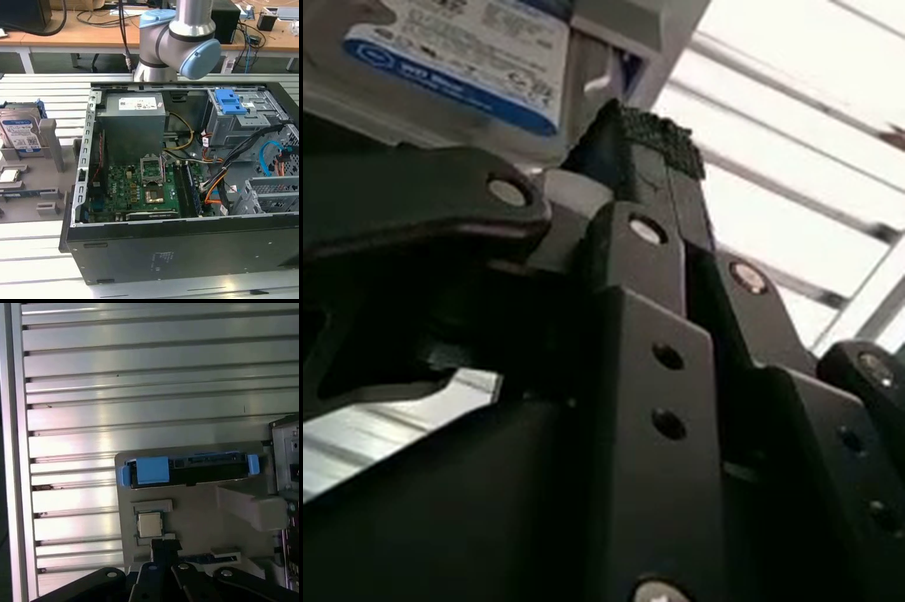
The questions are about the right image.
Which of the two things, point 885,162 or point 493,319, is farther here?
point 885,162

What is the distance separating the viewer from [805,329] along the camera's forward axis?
43.3 centimetres

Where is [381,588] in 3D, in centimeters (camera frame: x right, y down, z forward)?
(-1.6, 2.0, 6.6)

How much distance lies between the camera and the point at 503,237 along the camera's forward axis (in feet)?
0.349

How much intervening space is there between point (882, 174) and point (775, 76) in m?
0.066

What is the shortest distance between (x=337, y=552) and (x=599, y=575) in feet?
0.061

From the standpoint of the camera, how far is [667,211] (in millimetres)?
136

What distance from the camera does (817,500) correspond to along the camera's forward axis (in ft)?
0.285

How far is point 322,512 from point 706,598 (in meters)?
0.029

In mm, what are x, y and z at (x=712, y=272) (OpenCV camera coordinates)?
(15, -4, 127)

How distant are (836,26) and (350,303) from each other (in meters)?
0.293

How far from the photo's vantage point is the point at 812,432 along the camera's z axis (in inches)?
3.70

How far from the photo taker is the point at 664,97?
1.198ft

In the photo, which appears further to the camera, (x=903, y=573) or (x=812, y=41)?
(x=812, y=41)

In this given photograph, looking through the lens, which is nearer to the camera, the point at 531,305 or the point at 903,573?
the point at 903,573

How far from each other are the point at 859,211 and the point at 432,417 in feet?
0.755

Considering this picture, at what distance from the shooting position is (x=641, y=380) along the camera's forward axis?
89 millimetres

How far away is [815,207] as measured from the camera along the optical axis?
0.397 m

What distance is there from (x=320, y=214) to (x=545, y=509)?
0.036 meters

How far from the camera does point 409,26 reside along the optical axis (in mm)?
252

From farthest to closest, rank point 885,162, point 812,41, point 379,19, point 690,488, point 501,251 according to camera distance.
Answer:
1. point 885,162
2. point 812,41
3. point 379,19
4. point 501,251
5. point 690,488

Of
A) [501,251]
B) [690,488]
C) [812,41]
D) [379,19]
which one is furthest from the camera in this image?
[812,41]

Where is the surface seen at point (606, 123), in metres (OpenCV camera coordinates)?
(0.000, -0.031, 0.162)
